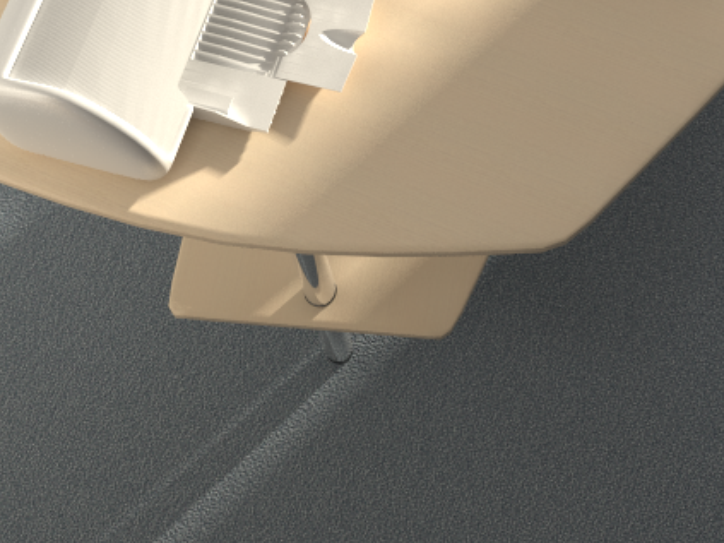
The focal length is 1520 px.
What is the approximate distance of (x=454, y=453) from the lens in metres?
2.27

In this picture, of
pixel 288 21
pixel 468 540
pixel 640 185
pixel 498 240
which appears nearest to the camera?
pixel 498 240

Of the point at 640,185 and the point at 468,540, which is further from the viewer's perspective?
the point at 640,185

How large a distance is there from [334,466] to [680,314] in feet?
1.87

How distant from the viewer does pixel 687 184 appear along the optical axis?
238 cm

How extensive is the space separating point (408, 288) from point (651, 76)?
54 centimetres

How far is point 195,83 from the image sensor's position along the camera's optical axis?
66.0 inches

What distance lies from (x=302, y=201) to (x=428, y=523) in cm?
77

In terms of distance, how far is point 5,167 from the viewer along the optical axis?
66.0 inches

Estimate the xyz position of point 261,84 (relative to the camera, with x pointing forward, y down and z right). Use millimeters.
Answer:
(1668, -205, -111)

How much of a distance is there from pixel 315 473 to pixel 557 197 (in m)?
0.81

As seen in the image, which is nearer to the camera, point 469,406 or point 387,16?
point 387,16

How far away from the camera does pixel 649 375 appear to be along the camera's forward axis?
2.29m

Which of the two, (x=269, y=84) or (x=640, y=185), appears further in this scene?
(x=640, y=185)

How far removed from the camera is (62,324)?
2393mm

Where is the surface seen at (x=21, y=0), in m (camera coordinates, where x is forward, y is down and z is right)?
(1.58, -0.28, -0.35)

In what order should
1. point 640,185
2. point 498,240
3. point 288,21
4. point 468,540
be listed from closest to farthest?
point 498,240, point 288,21, point 468,540, point 640,185

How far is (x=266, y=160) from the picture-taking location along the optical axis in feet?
5.42

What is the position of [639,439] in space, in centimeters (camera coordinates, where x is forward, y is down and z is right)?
(226, 25, 41)

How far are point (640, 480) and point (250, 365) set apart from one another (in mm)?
609

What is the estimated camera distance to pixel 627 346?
230 centimetres

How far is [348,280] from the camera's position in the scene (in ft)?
6.82

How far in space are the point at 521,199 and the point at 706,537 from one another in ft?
2.66
